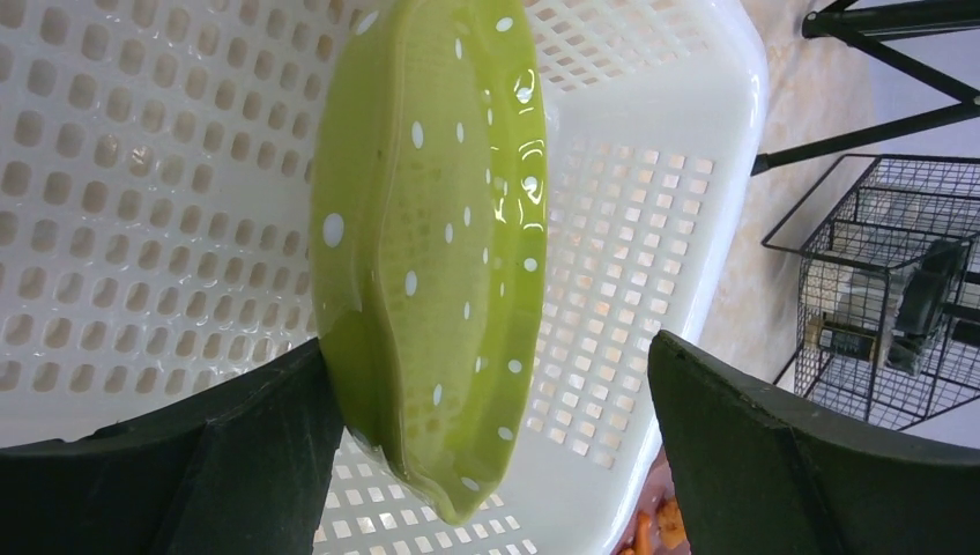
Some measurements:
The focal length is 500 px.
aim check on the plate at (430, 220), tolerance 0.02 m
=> nope
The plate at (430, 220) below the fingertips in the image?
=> Nope.
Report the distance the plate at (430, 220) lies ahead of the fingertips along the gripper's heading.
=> 0.022 m.
